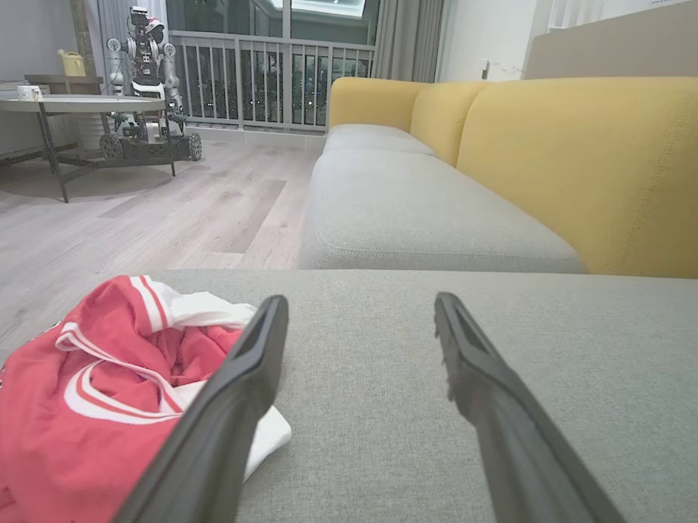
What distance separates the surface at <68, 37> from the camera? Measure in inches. 106.8 inches
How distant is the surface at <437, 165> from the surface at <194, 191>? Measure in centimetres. 142.9 centimetres
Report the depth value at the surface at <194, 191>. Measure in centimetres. 211.4 centimetres
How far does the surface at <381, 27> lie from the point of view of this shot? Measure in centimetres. 328.0 centimetres
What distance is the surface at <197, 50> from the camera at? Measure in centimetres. 353.3 centimetres
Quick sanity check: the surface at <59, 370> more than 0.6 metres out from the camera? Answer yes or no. no
